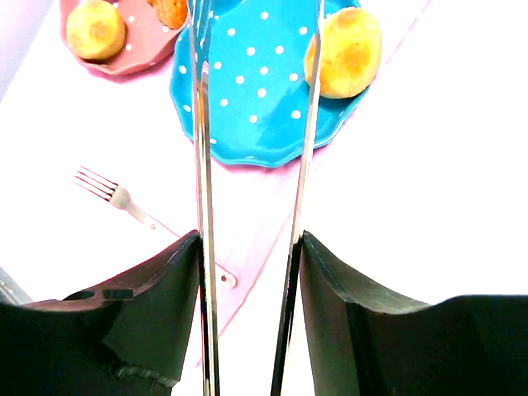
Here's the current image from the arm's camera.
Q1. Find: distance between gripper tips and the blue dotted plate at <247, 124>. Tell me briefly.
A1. 18.5 cm.

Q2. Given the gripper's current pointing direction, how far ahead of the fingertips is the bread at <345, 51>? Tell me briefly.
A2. Something like 16.0 cm.

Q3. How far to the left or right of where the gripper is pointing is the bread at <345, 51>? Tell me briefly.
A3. About 6.6 cm to the right.

